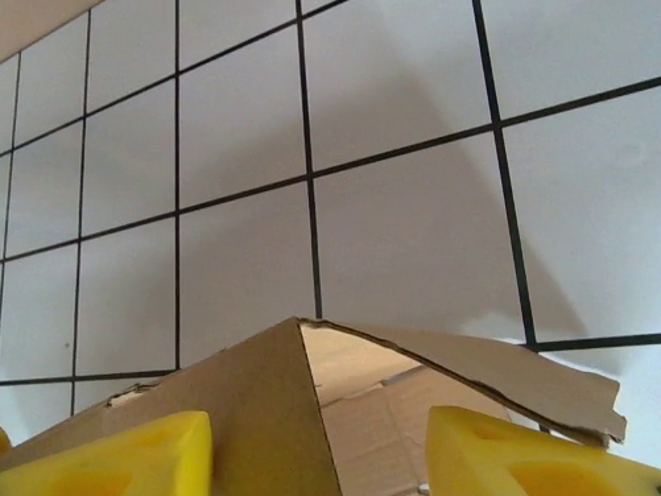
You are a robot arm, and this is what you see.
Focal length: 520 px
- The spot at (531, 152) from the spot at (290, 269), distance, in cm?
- Approx. 13.2 centimetres
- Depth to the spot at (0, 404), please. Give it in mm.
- Approx. 391 millimetres
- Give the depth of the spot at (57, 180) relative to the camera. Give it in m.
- Approx. 0.402 metres
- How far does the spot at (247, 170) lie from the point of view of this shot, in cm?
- Approx. 30.9 centimetres
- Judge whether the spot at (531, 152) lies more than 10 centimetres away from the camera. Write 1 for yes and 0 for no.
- 1
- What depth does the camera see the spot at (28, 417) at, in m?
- Approx. 0.371 metres
